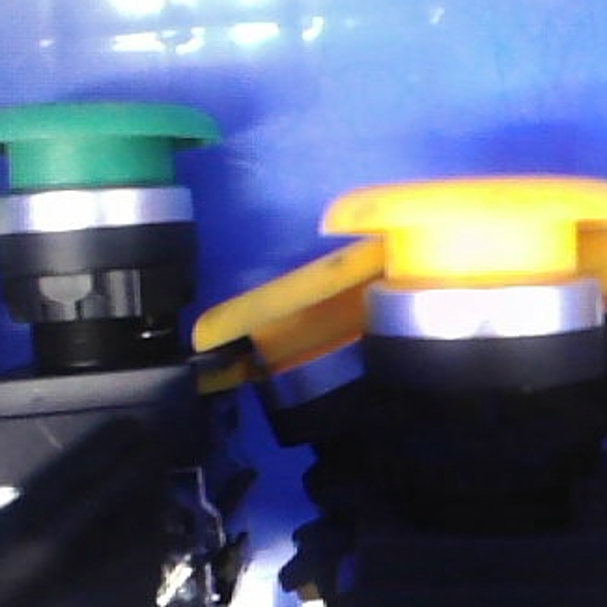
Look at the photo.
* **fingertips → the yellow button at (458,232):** 0.041 metres
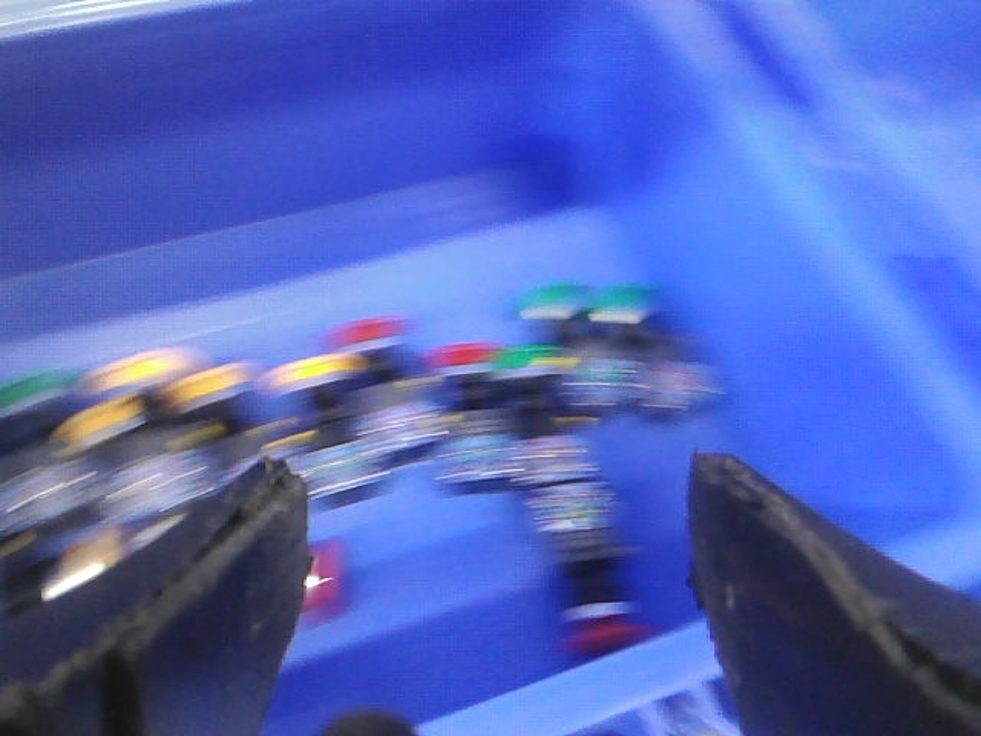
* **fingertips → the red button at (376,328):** 0.300 metres
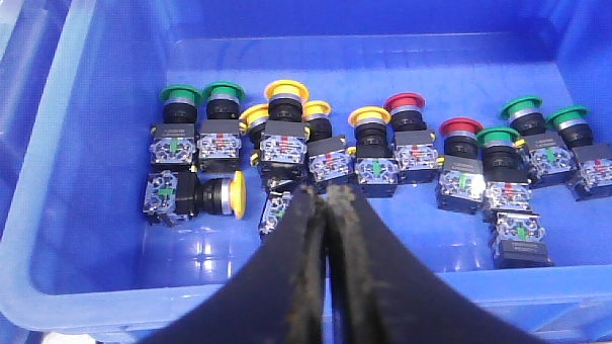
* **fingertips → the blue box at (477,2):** 0.437 metres
